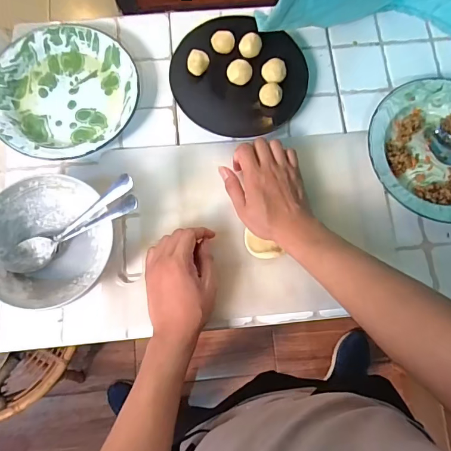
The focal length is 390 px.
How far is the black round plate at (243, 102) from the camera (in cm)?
58.0
